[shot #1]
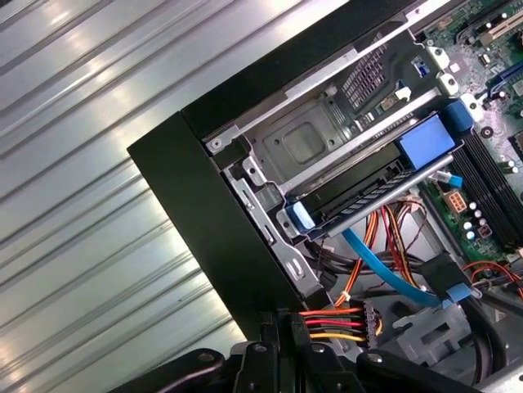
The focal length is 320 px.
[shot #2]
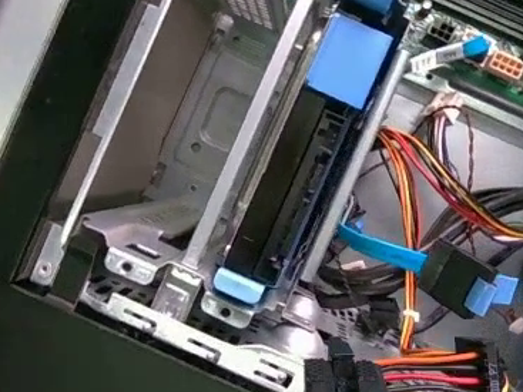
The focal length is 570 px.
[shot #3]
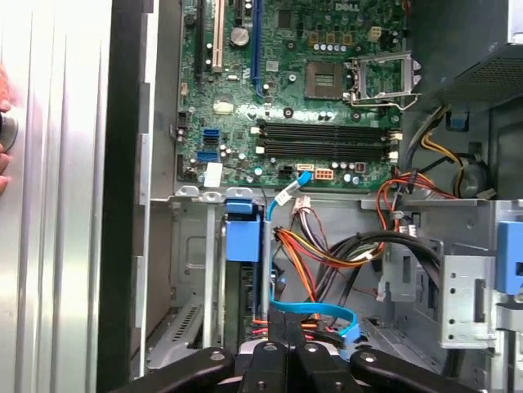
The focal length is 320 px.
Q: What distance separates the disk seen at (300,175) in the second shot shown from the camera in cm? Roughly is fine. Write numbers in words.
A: nineteen centimetres
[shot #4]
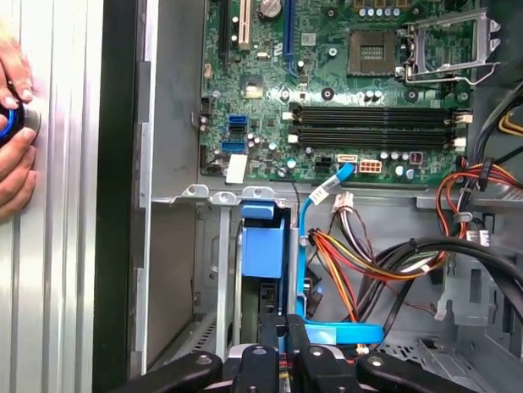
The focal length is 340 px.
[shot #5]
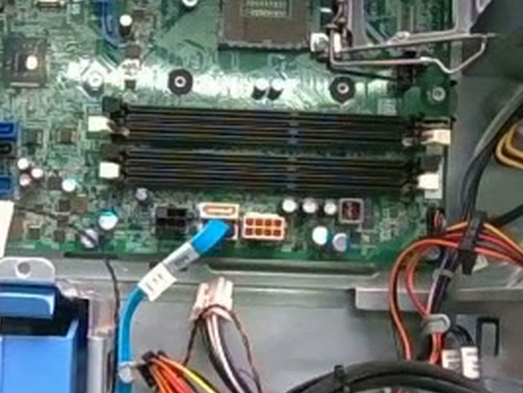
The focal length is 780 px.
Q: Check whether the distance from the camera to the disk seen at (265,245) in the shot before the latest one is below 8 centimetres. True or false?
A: false
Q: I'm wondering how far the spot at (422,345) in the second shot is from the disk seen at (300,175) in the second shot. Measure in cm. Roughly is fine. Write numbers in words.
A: nineteen centimetres
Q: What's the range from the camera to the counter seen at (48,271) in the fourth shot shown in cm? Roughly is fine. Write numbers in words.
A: thirty-seven centimetres
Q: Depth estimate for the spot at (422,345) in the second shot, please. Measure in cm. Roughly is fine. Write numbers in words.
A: thirty-three centimetres
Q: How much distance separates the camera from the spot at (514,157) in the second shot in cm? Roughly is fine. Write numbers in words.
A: thirty-two centimetres
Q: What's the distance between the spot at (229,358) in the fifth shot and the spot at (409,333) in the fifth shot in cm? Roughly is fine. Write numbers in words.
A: nine centimetres
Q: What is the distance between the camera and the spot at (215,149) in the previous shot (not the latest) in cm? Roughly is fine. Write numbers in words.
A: thirty-two centimetres
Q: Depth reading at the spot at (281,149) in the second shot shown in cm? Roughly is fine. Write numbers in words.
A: nineteen centimetres
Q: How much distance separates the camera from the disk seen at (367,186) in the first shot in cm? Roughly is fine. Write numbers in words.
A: nineteen centimetres
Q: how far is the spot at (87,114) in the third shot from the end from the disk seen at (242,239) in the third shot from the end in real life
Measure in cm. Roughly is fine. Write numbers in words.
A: twenty-seven centimetres
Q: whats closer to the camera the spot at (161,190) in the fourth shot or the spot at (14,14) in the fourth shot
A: the spot at (161,190) in the fourth shot
